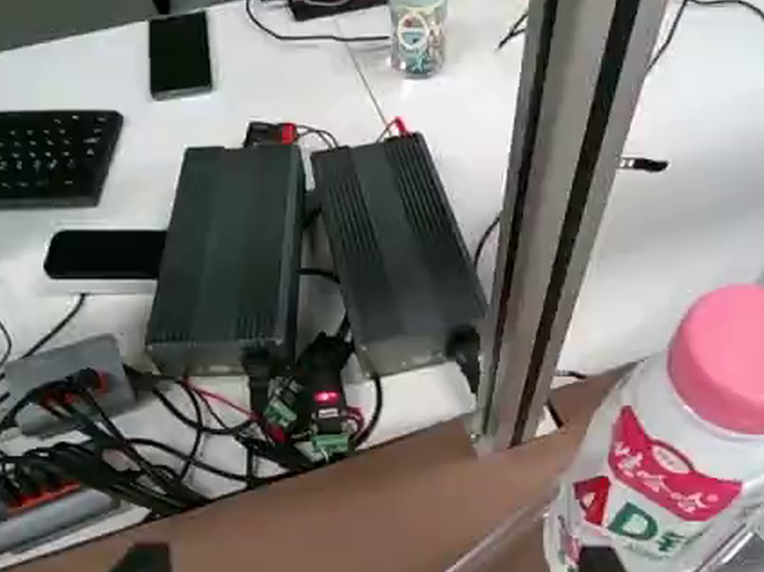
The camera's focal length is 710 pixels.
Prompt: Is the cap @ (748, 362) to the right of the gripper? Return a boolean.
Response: True

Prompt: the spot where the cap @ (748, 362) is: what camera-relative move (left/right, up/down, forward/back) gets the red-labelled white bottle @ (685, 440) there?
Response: Right by 9 mm, up by 24 mm and back by 20 mm

